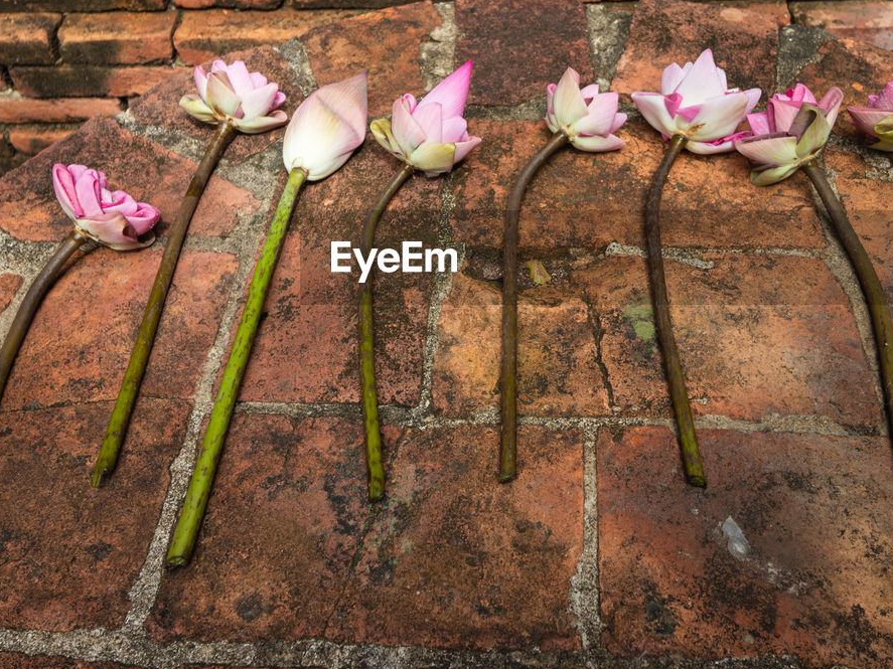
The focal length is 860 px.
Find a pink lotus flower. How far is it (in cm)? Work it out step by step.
Pixel: (697, 106)
Opposite edges: (632, 95), (750, 111)
Apparent size = √((750 − 632)² + (111 − 95)²) = 119 px
Actual size ≈ 9.0 cm
Depth = focal length × actual size / apparent size = 860 × 9.0 / 119 = 65.0 cm
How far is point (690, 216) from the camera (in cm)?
64.0
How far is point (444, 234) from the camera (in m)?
0.638
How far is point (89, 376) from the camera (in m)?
0.581
